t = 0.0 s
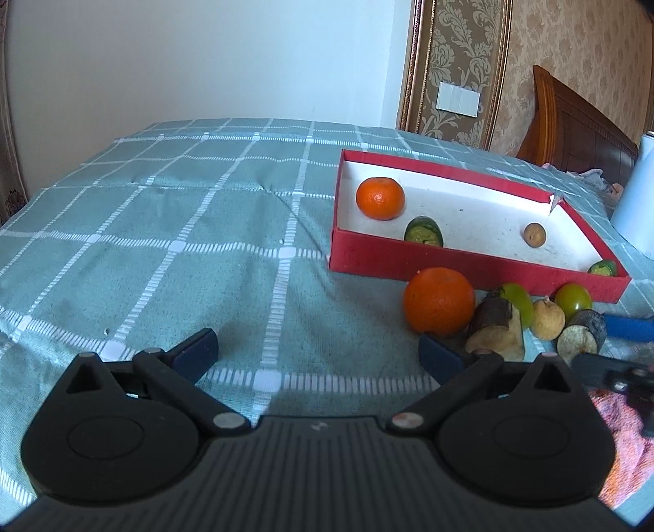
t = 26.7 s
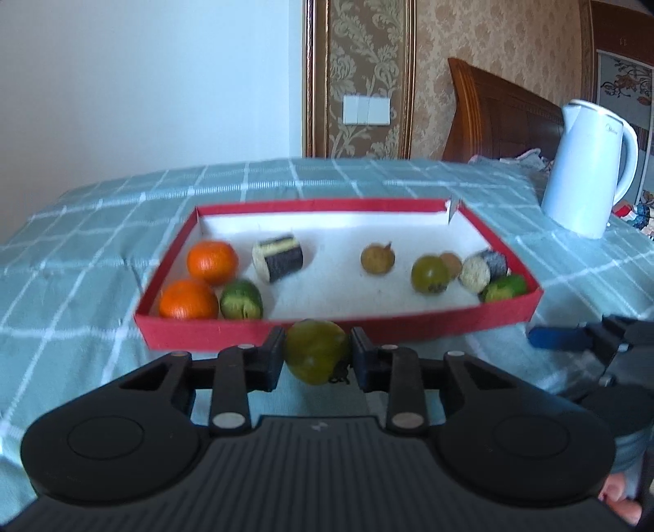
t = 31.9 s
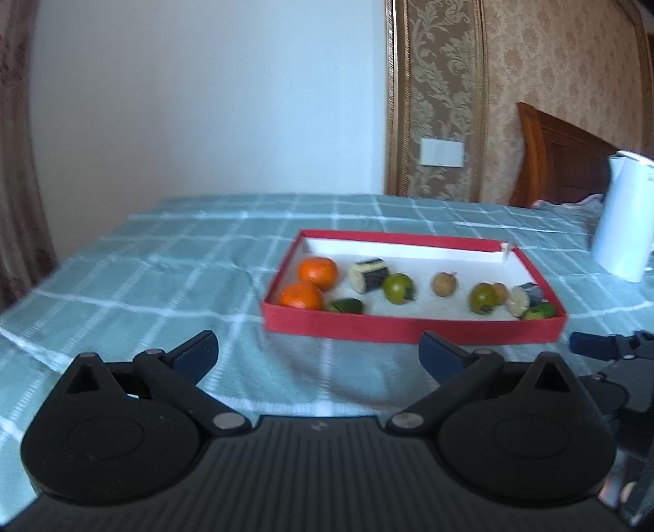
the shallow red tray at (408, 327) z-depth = 249 millimeters.
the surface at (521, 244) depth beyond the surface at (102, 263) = 73 millimeters.
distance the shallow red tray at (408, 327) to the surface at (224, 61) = 889 millimeters.
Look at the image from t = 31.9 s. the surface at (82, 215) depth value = 823 millimeters.
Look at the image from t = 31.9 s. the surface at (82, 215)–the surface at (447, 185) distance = 1283 millimeters.
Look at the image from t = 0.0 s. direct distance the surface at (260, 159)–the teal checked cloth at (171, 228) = 190 millimeters.
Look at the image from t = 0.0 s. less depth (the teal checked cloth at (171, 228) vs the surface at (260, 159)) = The teal checked cloth at (171, 228).
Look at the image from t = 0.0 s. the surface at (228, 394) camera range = 129 millimeters.
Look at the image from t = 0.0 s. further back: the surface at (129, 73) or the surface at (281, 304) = The surface at (129, 73).
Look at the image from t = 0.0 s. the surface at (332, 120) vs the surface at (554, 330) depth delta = 689 millimeters.
